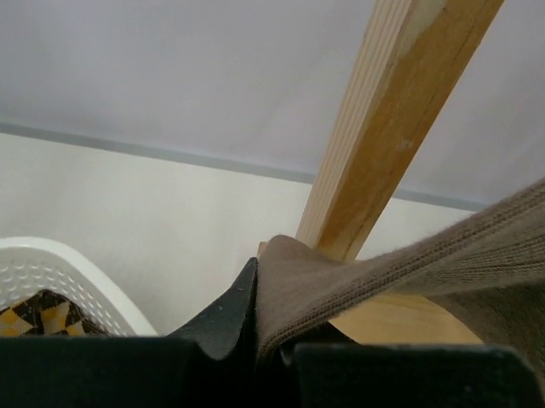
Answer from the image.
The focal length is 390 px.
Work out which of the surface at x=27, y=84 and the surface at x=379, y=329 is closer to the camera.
surface at x=379, y=329

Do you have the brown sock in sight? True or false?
True

